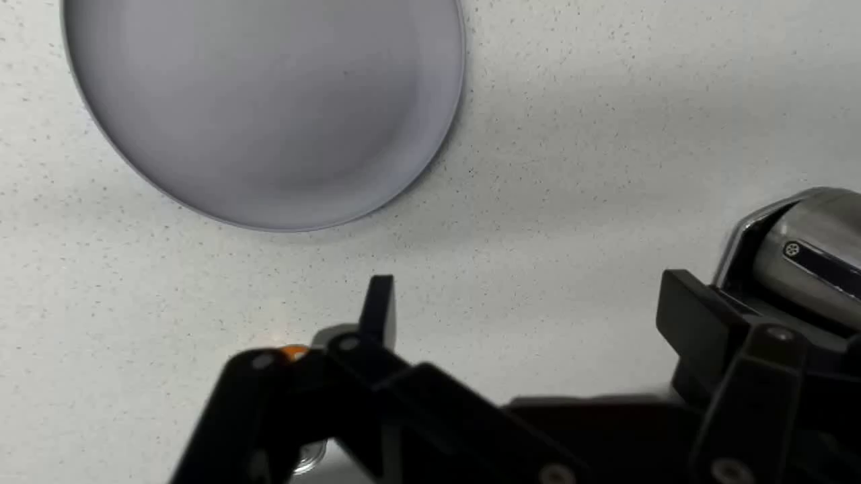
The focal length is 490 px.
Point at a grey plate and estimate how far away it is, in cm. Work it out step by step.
Location: (273, 103)
Opposite edges: (93, 115), (453, 115)
Span in pixels = 453 - 93 = 360 px
Actual span ~ 25.5 cm
Depth = focal length * actual span / span in pixels = 490 * 25.5 / 360 = 34.7 cm
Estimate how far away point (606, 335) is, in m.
0.589
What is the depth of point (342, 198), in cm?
41.2
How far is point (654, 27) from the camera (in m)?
0.425
